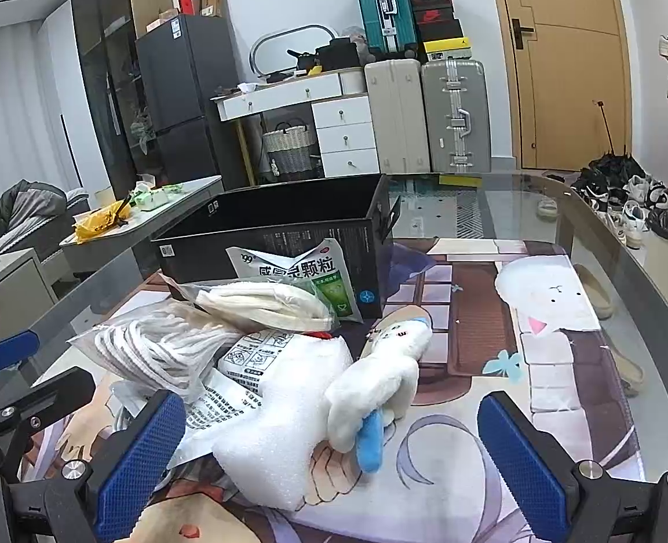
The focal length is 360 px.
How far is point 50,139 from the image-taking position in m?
2.516

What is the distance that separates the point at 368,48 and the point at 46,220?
6.590ft

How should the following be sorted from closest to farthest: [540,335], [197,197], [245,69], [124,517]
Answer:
[124,517] < [540,335] < [197,197] < [245,69]

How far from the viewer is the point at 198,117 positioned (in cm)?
212.9

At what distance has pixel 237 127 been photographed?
2321mm

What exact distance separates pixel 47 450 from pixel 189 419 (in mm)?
144

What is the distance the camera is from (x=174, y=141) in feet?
7.515

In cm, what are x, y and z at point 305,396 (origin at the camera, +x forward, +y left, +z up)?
(14.7, 1.2, -5.4)

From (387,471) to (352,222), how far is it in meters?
0.144

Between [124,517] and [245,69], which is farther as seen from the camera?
[245,69]

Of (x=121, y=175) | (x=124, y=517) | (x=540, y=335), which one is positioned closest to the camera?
(x=124, y=517)

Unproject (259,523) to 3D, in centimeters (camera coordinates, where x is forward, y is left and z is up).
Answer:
(12.6, 3.3, -11.0)

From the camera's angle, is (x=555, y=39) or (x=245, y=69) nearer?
(x=555, y=39)

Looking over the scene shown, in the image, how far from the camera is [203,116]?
2.114 meters

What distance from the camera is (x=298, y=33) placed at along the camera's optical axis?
204.6cm

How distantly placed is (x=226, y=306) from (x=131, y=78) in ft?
9.788

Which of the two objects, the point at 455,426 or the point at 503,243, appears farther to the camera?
the point at 503,243

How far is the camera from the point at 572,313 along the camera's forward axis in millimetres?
213

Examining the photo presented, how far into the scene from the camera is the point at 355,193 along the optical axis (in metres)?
0.320

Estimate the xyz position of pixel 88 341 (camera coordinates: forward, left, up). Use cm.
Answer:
(14.8, 12.6, -3.3)

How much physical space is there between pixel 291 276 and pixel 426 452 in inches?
5.14

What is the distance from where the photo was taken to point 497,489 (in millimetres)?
122
